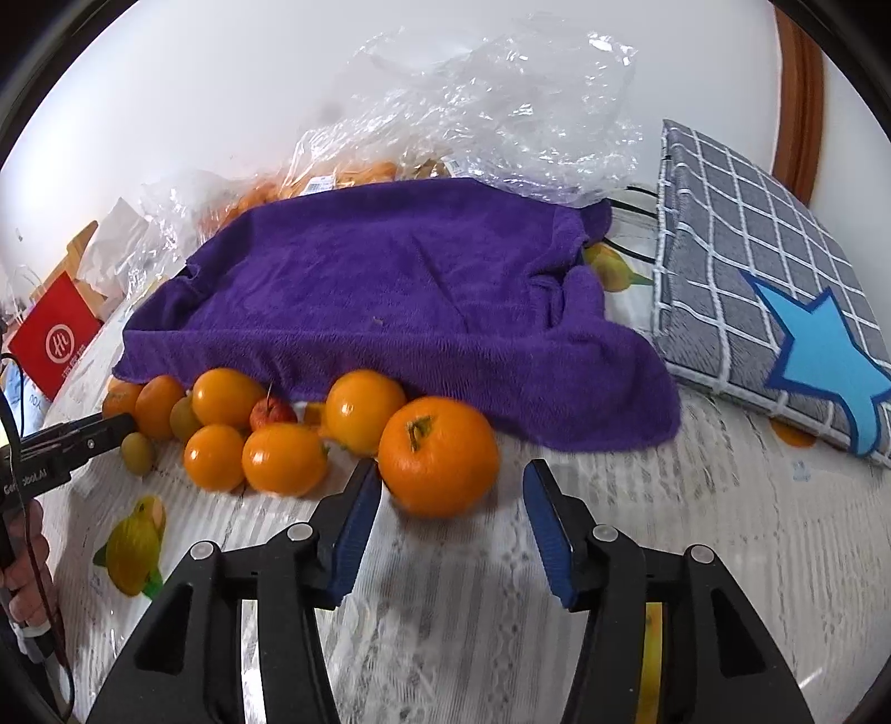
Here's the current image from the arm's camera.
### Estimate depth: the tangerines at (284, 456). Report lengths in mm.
Estimated at 117 millimetres.

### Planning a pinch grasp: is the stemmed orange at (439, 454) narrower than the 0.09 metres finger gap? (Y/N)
Y

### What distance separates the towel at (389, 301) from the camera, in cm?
I'd estimate 20 centimetres.

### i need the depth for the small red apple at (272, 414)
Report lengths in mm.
Maybe 139 millimetres.

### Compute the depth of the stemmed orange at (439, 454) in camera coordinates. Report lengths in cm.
I'd estimate 10 centimetres.

